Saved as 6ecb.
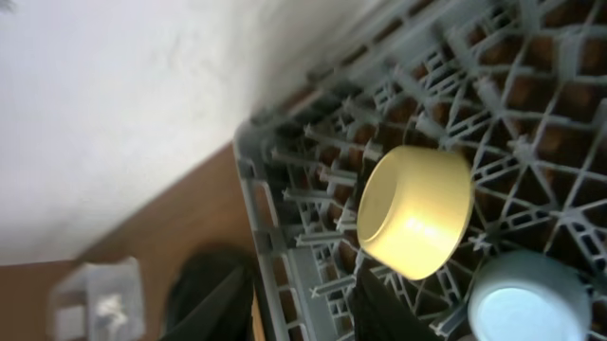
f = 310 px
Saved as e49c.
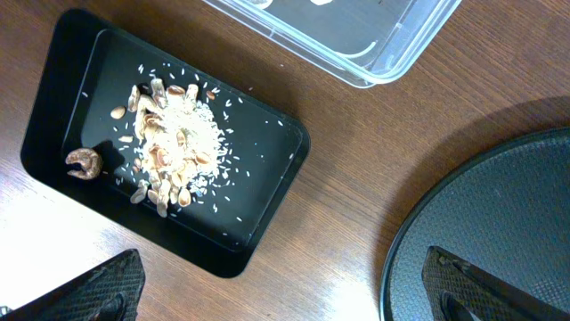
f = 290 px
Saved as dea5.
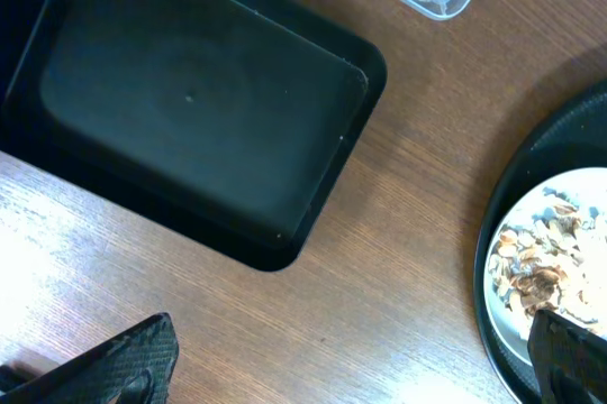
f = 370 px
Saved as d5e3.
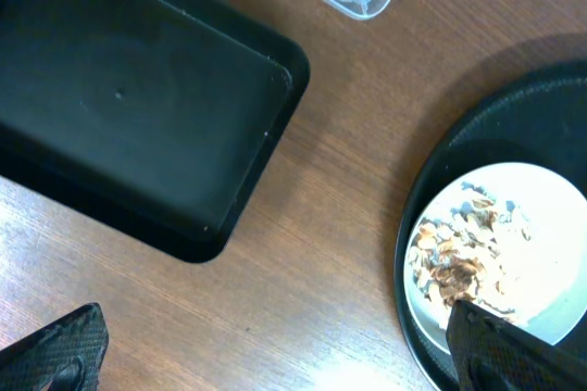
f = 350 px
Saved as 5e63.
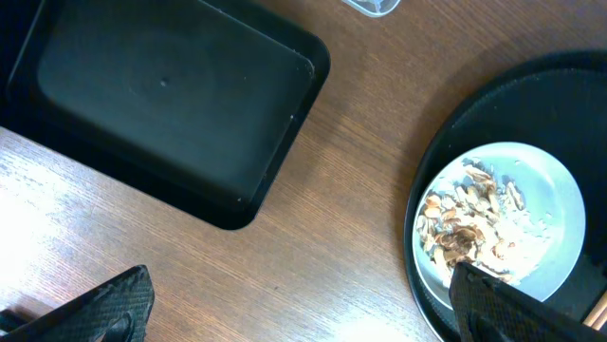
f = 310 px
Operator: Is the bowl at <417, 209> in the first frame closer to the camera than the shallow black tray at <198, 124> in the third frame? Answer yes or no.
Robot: yes
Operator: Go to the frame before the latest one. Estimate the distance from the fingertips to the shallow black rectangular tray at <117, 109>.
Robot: 270 millimetres
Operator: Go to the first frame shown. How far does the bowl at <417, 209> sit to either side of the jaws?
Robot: right: 88 millimetres
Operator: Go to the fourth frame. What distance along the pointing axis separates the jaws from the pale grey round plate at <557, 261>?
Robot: 203 millimetres
